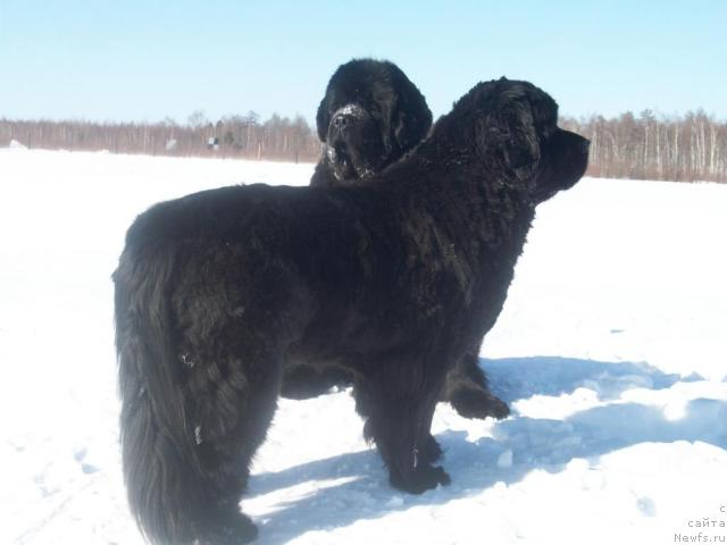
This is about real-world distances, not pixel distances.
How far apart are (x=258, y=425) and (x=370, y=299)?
0.79m

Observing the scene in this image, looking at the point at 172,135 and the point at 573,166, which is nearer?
the point at 573,166

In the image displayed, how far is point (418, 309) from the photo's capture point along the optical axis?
3559 mm

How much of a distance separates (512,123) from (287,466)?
225 cm

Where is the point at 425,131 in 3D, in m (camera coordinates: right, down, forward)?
(0.44, -1.01, 5.14)

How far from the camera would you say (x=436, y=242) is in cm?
365

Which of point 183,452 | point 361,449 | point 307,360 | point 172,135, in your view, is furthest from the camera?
point 172,135

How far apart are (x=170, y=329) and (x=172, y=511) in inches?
29.2

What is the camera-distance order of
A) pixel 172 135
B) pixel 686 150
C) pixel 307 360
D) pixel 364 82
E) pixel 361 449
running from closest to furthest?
pixel 307 360 → pixel 361 449 → pixel 364 82 → pixel 686 150 → pixel 172 135

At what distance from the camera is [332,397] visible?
5109 mm

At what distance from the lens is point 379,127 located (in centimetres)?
497

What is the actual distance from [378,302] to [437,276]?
36 centimetres

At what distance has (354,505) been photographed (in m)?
3.53

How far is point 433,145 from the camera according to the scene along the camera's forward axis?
4004mm

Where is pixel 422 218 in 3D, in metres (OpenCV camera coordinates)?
(0.30, -0.28, 3.68)

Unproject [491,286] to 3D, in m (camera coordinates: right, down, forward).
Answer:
(0.67, 0.07, 3.78)

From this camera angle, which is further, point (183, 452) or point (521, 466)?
point (521, 466)

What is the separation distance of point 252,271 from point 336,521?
1249 millimetres

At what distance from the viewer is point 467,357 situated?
5.21 metres

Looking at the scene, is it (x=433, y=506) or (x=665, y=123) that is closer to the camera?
(x=433, y=506)

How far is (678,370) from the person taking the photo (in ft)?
20.0

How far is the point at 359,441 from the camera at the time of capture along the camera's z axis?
436 cm

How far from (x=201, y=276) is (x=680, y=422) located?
11.0ft
